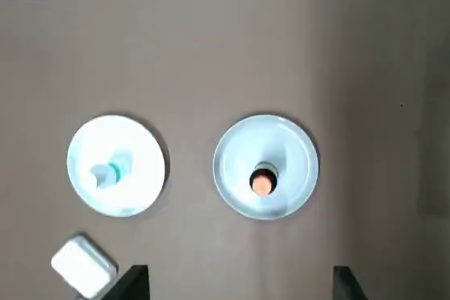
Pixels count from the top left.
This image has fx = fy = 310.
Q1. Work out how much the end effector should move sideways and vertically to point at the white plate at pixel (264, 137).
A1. 0.4 inches to the right, 2.2 inches up

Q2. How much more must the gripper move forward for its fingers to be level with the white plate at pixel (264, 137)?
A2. 16.0 inches

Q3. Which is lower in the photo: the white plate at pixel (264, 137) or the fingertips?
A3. the fingertips

